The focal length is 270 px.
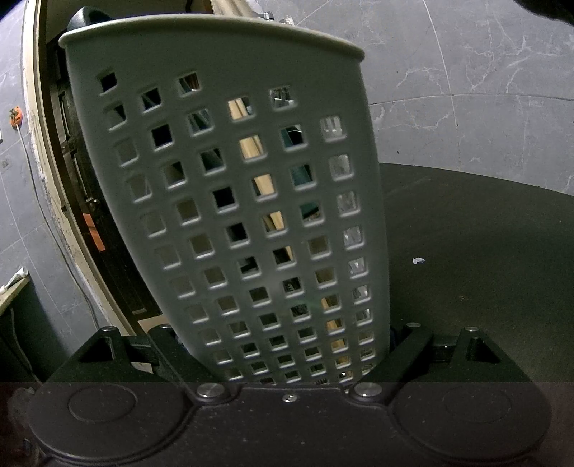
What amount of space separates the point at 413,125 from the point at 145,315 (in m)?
1.768

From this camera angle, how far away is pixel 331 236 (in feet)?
0.238

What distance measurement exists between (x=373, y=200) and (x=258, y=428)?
0.206 ft

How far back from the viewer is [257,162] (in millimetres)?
61

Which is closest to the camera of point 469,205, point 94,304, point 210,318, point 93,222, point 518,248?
point 210,318

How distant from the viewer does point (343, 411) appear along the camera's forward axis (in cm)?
5.1

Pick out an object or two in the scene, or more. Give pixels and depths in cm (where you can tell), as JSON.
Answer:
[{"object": "grey perforated utensil holder", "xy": [233, 201]}, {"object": "dark round table", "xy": [467, 250], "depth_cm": 20.2}]

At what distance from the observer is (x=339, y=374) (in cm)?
9.5

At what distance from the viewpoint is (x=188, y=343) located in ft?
0.258

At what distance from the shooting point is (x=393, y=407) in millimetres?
49

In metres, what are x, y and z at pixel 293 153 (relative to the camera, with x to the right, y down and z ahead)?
(0.001, -0.023, 0.062)

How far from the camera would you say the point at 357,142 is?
6.3 centimetres

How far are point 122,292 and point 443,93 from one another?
5.970 feet

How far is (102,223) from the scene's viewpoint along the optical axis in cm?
130.7

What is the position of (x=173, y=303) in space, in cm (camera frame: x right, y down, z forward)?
(-3.4, 1.6, 7.3)

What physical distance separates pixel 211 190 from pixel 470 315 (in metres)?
0.166

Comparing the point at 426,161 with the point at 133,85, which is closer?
the point at 133,85

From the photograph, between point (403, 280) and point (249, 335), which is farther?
point (403, 280)
